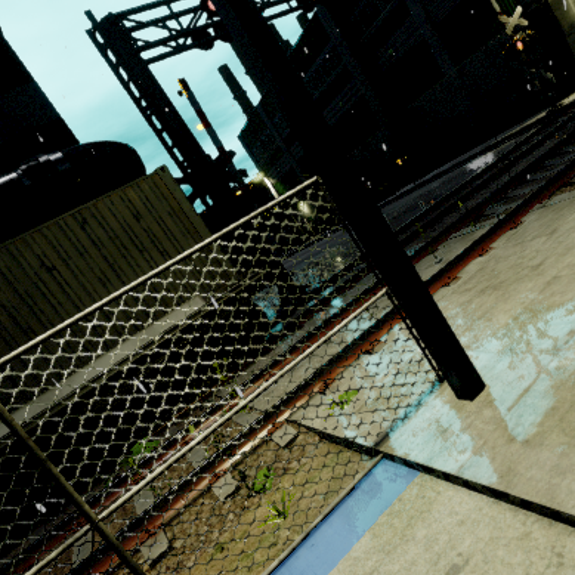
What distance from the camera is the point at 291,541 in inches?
137

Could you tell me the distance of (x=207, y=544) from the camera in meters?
4.24

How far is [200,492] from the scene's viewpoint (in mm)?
5185

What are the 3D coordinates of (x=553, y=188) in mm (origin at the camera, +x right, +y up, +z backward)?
(4494, 1673, -7418)

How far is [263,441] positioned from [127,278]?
4.95 m

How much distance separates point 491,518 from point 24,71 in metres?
15.1

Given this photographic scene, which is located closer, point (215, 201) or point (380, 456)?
point (380, 456)

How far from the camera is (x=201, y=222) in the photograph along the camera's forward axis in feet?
31.9

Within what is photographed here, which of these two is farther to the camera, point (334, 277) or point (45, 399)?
point (334, 277)

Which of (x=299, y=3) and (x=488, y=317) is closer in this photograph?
(x=488, y=317)

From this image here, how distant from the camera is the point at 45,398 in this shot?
8.44 m

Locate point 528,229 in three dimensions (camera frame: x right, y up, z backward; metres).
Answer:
(3.44, 0.82, -6.31)

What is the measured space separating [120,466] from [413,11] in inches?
1243

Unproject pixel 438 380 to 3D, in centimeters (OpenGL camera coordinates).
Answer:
(129, -79, -385)

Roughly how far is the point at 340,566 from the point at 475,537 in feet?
2.95

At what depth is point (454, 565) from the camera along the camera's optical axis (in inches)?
89.2

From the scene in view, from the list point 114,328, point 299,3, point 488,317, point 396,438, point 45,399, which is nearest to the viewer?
point 396,438

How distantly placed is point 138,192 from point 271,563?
24.8 feet

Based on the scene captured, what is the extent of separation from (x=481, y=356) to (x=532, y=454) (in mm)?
1464

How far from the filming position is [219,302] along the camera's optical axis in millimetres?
9470

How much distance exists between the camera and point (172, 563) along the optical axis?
4.29 meters

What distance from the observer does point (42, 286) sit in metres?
8.73

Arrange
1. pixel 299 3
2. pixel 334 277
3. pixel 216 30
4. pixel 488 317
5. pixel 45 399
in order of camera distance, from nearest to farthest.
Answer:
1. pixel 488 317
2. pixel 45 399
3. pixel 334 277
4. pixel 216 30
5. pixel 299 3
